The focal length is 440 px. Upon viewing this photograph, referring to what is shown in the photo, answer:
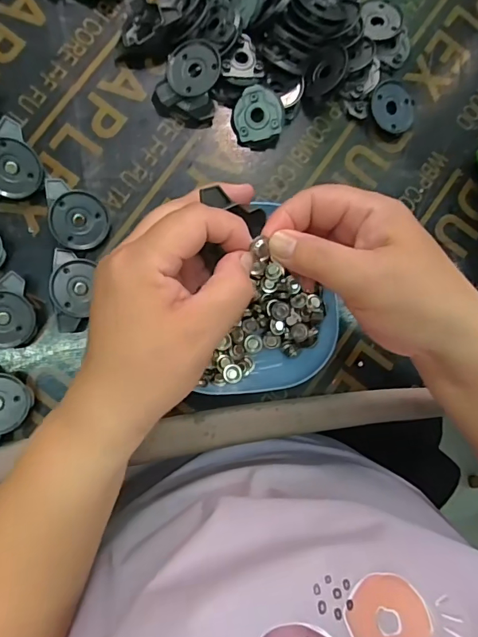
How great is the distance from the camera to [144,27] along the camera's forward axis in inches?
13.71

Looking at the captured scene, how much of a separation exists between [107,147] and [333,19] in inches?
8.10

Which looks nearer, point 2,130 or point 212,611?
point 212,611

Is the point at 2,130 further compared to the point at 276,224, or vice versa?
the point at 2,130

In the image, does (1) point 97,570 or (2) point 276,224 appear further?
(1) point 97,570

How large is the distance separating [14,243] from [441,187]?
0.356m

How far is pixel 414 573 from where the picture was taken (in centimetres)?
21.3

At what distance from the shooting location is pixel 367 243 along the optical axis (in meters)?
0.240

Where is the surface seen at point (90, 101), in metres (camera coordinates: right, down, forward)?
(-0.119, -0.174, 0.354)

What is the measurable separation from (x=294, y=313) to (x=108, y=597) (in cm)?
23.9

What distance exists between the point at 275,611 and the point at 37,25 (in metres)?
0.440

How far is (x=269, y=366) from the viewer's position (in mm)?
351

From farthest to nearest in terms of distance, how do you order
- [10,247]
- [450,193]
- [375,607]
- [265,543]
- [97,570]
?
1. [450,193]
2. [10,247]
3. [97,570]
4. [265,543]
5. [375,607]

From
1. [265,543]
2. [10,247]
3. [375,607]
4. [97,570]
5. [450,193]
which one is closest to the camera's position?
[375,607]

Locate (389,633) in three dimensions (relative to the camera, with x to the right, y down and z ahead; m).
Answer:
(0.067, 0.140, 0.196)

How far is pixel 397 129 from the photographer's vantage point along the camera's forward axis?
1.228ft

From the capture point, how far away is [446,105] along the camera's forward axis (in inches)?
15.12

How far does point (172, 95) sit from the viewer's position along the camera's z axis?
0.347 meters

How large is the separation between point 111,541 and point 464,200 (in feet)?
1.297

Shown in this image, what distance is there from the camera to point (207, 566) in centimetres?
23.2

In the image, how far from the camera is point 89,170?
13.82 inches

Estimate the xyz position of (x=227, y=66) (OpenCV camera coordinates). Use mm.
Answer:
(-9, -197, 345)

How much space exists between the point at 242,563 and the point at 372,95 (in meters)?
0.358
